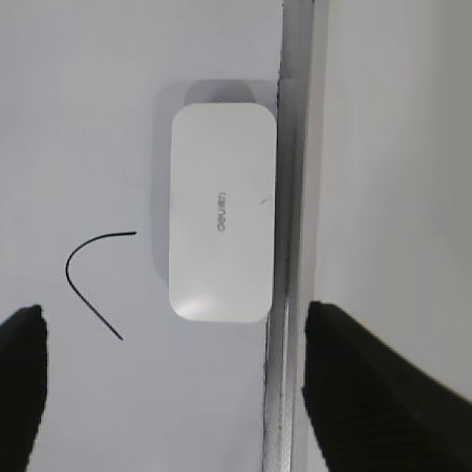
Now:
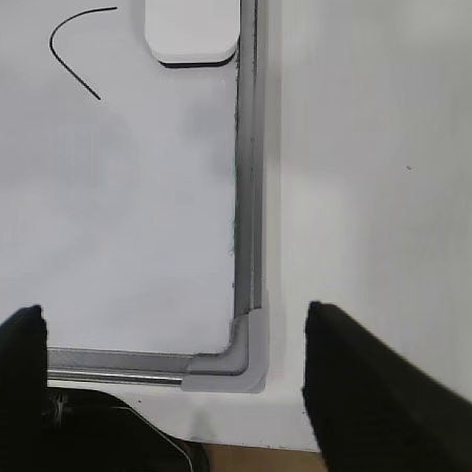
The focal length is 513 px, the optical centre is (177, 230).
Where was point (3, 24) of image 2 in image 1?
[16, 245]
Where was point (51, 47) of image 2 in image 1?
[67, 275]
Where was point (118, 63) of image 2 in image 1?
[138, 298]
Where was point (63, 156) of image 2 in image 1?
[85, 397]
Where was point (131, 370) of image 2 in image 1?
out of view
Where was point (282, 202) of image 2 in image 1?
[306, 457]
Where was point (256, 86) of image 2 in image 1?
[284, 336]
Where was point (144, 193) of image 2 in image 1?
[167, 442]
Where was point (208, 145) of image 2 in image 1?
[232, 396]
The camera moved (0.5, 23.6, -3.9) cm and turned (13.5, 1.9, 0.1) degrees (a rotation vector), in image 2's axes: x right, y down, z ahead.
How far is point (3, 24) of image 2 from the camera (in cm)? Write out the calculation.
In image 1: (16, 245)
Lens distortion: small
Without the rotation = (16, 245) rotated by (-13.5, -1.9, -0.1) degrees = (-9, 370)
Parallax in y = 370 - 24 = 346 px
Pixels from centre = 370 - 230 = 140 px
Depth = (focal length * move down - pixels from centre * move ahead) / parallax = (513 * 23.6 - 140 * (-3.9)) / 346 = (12106.8 - (-546)) / 346 = 12652.8 / 346 = 36.6 cm
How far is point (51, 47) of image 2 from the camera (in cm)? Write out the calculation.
In image 1: (67, 275)
Lens distortion: small
Without the rotation = (67, 275) rotated by (-13.5, -1.9, -0.1) degrees = (43, 403)
Parallax in y = 403 - 47 = 356 px
Pixels from centre = 403 - 230 = 173 px
Depth = (focal length * move down - pixels from centre * move ahead) / parallax = (513 * 23.6 - 173 * (-3.9)) / 356 = (12106.8 - (-674.7)) / 356 = 12781.5 / 356 = 35.9 cm
